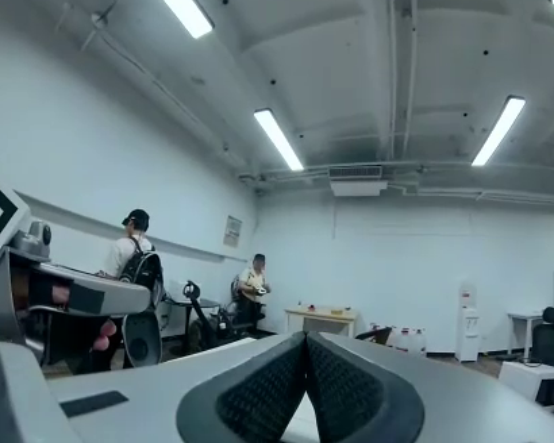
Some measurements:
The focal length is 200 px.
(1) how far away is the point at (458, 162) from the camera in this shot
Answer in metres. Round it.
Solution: The point at (458, 162) sits about 2.24 metres away.
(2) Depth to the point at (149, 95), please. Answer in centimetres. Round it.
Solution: The point at (149, 95) sits about 232 centimetres away.
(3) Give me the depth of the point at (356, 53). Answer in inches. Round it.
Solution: It's about 69 inches away.
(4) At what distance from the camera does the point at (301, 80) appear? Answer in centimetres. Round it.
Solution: The depth is 224 centimetres.
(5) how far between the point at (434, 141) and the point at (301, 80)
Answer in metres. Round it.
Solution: Close to 2.38 metres.
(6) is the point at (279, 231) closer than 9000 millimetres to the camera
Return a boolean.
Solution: true
